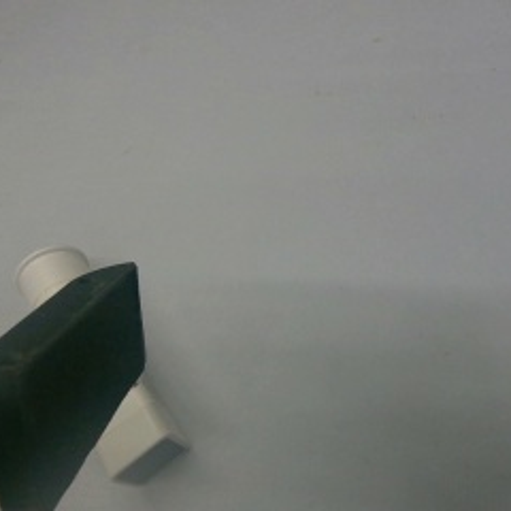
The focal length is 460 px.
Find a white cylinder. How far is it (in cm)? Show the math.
Pixel: (54, 265)
Edges: (20, 290), (77, 249)
Size in pixels = √((77 − 20)² + (290 − 249)²) = 70 px
Real size ≈ 2.4 cm
Distance from the camera = focal length × real size / size in pixels = 460 × 2.4 / 70 = 15.8 cm
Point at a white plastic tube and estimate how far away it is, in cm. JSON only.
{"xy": [141, 441], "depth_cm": 13.4}
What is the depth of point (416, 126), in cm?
21.4
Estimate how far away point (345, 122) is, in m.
0.223
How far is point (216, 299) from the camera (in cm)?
17.8
